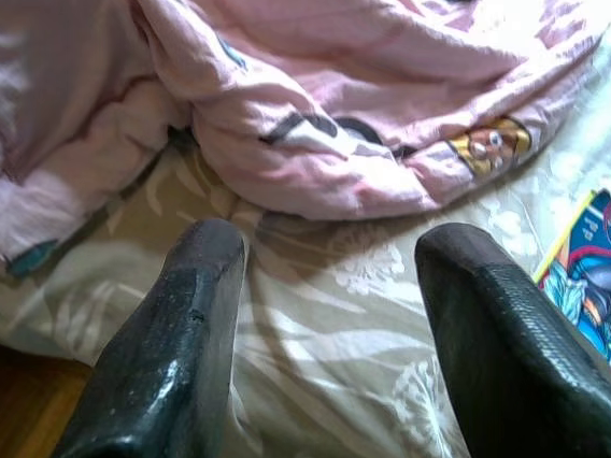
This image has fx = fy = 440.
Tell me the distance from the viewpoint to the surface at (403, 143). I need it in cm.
35.4
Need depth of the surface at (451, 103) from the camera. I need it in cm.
37.2
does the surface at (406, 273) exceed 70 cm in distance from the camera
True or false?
false
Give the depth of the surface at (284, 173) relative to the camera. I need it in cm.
28.9
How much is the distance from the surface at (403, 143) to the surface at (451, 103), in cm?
6.2
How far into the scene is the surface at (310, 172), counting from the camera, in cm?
29.3
